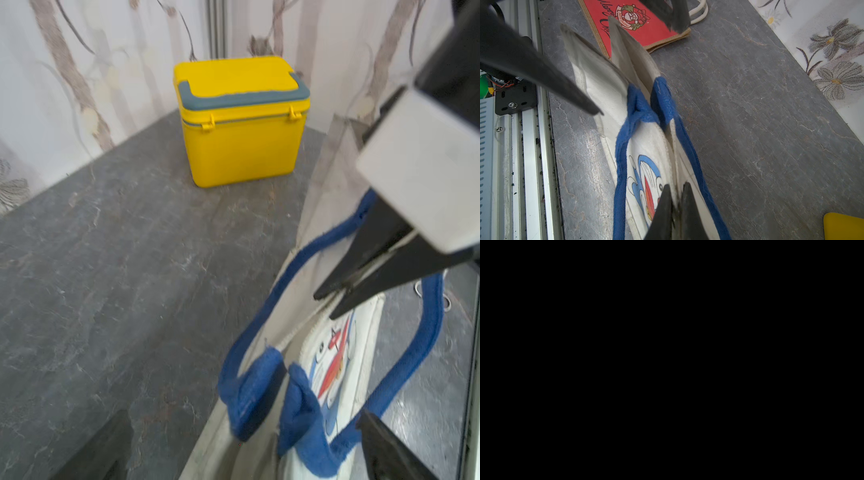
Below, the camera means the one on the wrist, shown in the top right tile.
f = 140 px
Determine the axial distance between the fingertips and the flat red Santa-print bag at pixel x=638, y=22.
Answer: approximately 16 inches
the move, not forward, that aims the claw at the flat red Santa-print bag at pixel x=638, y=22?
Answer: left: 4 inches and up: 6 inches
